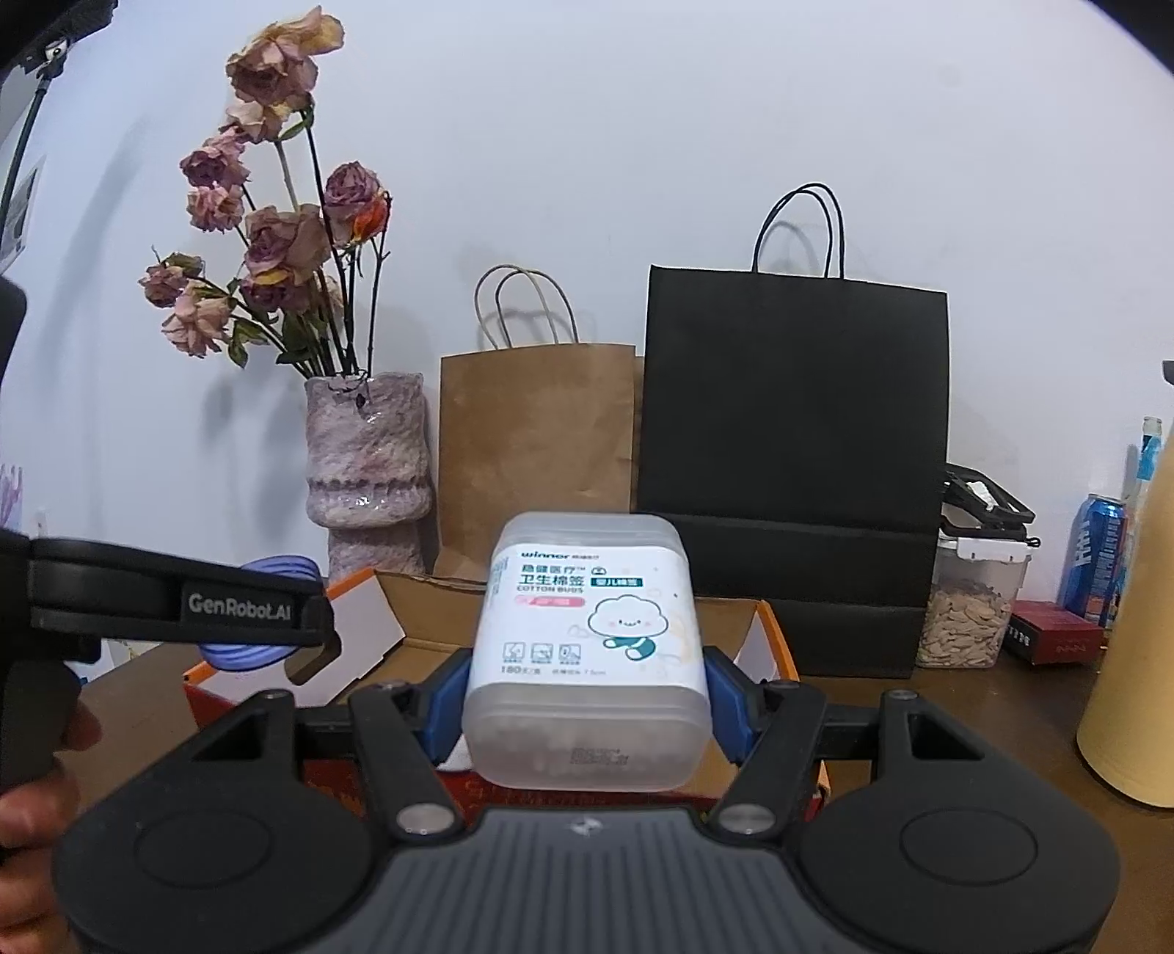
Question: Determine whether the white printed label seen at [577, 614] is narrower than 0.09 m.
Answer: yes

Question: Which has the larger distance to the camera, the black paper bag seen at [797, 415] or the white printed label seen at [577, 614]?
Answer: black paper bag

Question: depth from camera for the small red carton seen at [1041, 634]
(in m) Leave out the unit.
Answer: 0.381

